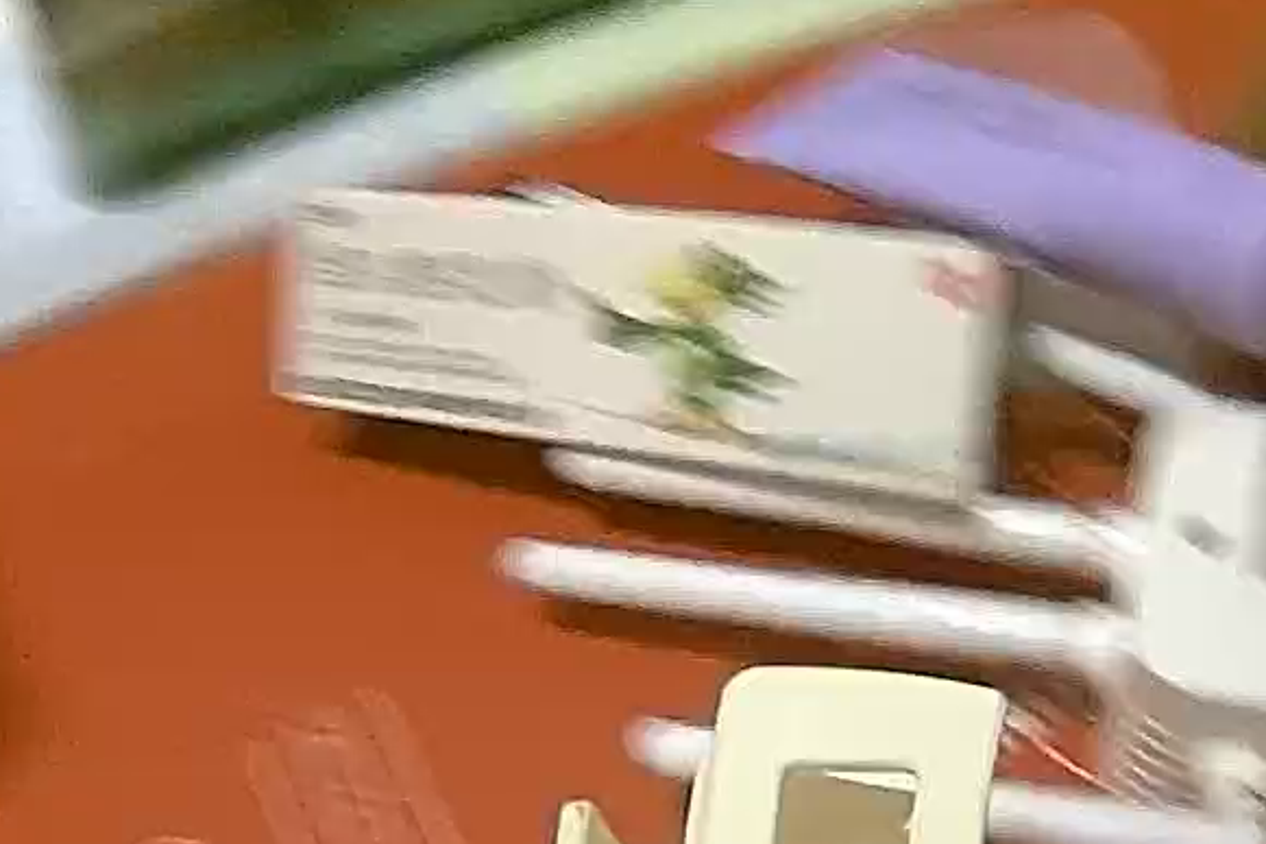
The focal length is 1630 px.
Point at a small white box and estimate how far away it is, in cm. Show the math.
Location: (813, 352)
Edges: (630, 451), (657, 211)
Apparent span = √((657 - 630)² + (451 - 211)²) = 242 px
Real span ≈ 3.9 cm
Distance = focal length × real span / apparent span = 1630 × 3.9 / 242 = 26.3 cm
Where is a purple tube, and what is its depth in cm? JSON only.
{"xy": [1164, 214], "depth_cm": 24.3}
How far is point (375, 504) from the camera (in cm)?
28.7
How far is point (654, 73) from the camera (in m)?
0.372
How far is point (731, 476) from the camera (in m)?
0.259
